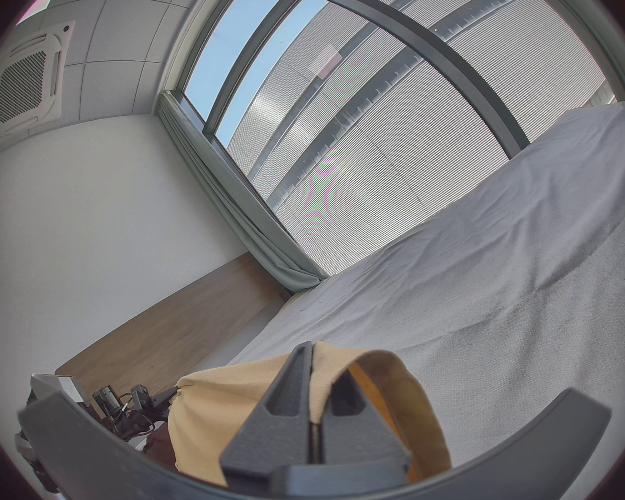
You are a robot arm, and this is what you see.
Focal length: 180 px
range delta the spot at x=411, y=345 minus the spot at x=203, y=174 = -102.1 cm
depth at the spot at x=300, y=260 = 122.1 cm
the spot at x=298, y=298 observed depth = 115.5 cm
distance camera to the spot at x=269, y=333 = 85.3 cm
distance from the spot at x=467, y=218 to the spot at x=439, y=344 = 43.7 cm
